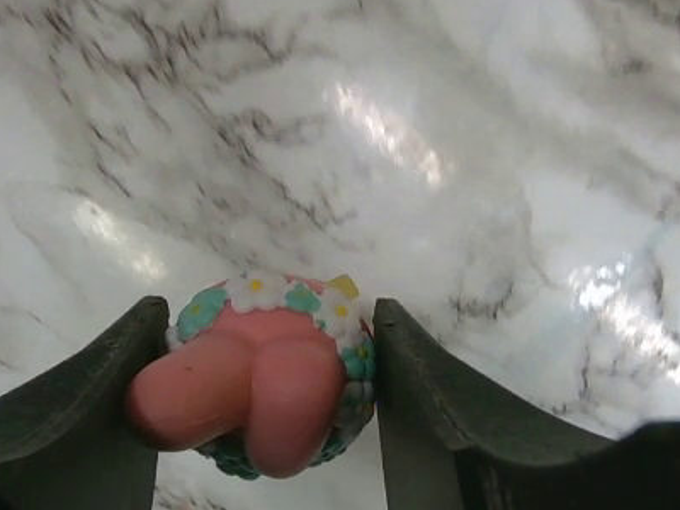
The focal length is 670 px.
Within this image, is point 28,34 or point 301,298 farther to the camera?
point 28,34

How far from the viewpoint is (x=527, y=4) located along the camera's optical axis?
0.660 feet

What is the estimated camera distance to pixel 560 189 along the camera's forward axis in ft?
0.659

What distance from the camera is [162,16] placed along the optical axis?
216 millimetres

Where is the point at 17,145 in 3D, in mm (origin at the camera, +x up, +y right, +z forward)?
(38, -112, 223)

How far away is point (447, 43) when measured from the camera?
204mm

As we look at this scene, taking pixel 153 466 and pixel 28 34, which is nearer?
pixel 153 466

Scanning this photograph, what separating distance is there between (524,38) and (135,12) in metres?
0.126

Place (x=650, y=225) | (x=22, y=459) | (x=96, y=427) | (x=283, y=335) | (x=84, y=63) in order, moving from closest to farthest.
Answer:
(x=22, y=459), (x=96, y=427), (x=283, y=335), (x=650, y=225), (x=84, y=63)

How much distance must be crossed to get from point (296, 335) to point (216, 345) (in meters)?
0.015

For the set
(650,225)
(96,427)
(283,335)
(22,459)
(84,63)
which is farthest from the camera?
(84,63)

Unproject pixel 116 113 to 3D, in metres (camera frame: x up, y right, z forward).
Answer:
(0.048, -0.075, 0.219)

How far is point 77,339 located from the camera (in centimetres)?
22.1

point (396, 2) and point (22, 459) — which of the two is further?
point (396, 2)

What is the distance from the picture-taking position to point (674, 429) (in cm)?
3.7

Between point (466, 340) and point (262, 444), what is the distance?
0.348 feet

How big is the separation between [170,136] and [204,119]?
0.013 metres

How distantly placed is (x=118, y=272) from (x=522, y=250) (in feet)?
0.425

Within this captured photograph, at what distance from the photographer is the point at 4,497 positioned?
61 millimetres

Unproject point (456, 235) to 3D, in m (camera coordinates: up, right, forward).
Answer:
(0.006, 0.035, 0.205)

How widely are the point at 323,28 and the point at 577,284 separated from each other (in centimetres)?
11.0

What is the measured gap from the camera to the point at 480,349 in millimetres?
204

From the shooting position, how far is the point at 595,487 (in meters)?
0.045
